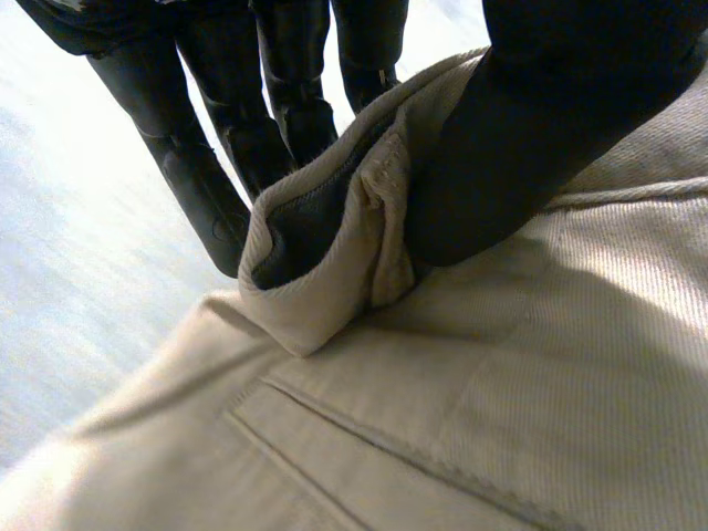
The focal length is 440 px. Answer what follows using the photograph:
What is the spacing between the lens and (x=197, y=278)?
0.564 meters

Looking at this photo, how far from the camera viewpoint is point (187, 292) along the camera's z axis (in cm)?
55.6

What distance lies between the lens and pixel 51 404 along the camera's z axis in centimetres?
45.8

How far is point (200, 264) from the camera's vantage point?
1.870 feet

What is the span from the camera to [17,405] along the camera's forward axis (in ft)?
1.469

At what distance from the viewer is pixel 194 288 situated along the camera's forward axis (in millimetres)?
562
